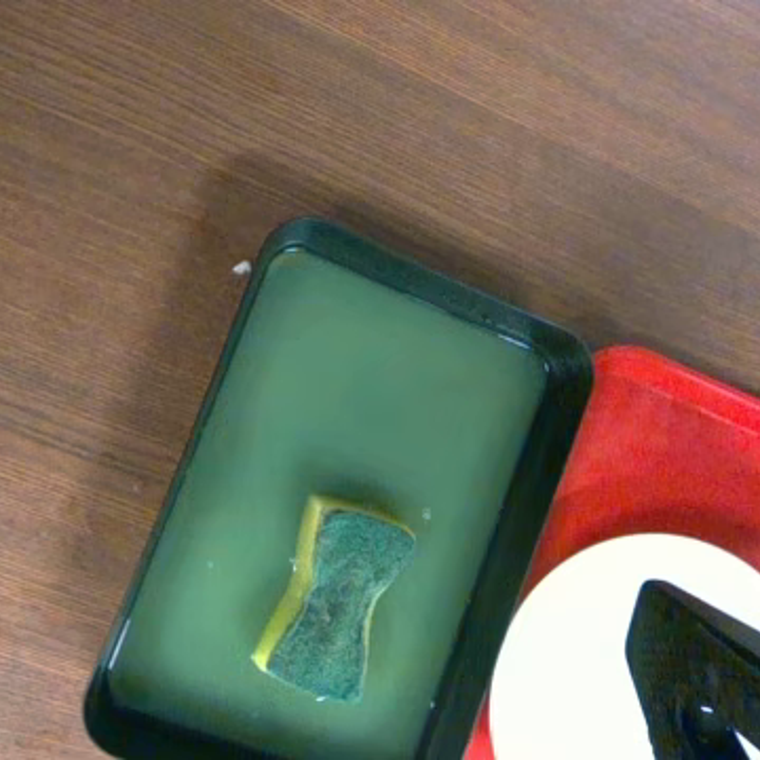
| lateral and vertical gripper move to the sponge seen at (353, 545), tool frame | right by 3 centimetres and down by 15 centimetres |
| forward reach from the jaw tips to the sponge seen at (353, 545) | 20 centimetres |
